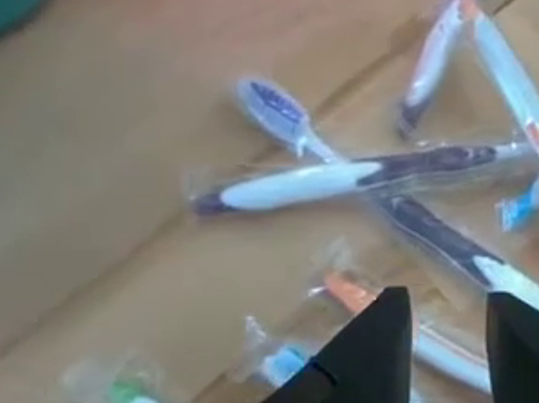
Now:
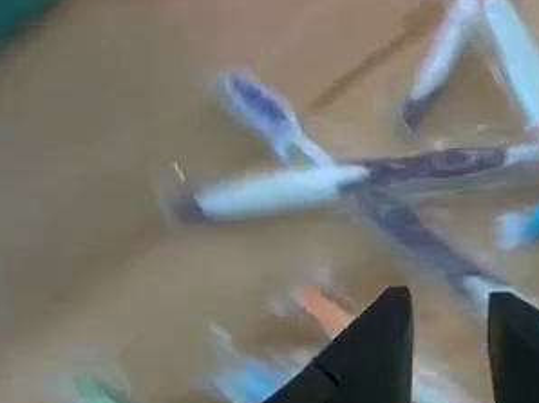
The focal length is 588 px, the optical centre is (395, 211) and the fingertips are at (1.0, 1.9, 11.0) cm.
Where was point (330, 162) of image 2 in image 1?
[342, 158]
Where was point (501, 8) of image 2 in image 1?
[487, 26]
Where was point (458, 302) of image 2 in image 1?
[465, 280]
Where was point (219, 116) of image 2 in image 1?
[233, 118]
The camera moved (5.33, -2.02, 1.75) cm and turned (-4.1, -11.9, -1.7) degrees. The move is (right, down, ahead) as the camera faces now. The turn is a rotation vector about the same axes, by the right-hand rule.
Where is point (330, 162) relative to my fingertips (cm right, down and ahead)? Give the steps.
In image 1: (342, 158)
Lens distortion: small
Corrected for the turn = (342, 158) rotated by (4.1, 11.9, 1.7) degrees = (467, 115)
Disparity in x = 467 - 330 = 137 px
Pixels from centre = 467 - 395 = 72 px
Depth = (focal length * move right - pixels from centre * move ahead) / disparity = (588 * 5.33 - 72 * 1.75) / 137 = (3134.04 - 126) / 137 = 3008.04 / 137 = 22.0 cm
Right of the camera = (x - centre x) * depth / focal length = (330 - 395) * 22.0 / 588 = -2.4 cm
Down from the camera = (y - centre y) * depth / focal length = (162 - 211) * 22.0 / 588 = -1.8 cm
Offset = (right, down, depth) - fingertips = (-2.4, -1.8, 22.0) - (1.0, 1.9, 11.0) = (-3.4, -3.7, 11.0) cm
Between the fingers? no
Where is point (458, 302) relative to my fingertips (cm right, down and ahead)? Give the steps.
In image 1: (465, 280)
Lens distortion: small
Corrected for the turn = (465, 280) rotated by (4.1, 11.9, 1.7) degrees = (592, 244)
Disparity in x = 592 - 458 = 134 px
Pixels from centre = 592 - 395 = 197 px
Depth = (focal length * move right - pixels from centre * move ahead) / disparity = (588 * 5.33 - 197 * 1.75) / 134 = (3134.04 - 344.75) / 134 = 2789.29 / 134 = 20.8 cm
Right of the camera = (x - centre x) * depth / focal length = (458 - 395) * 20.8 / 588 = 2.2 cm
Down from the camera = (y - centre y) * depth / focal length = (302 - 211) * 20.8 / 588 = 3.2 cm
Offset = (right, down, depth) - fingertips = (2.2, 3.2, 20.8) - (1.0, 1.9, 11.0) = (1.2, 1.3, 9.8) cm
Between the fingers? no
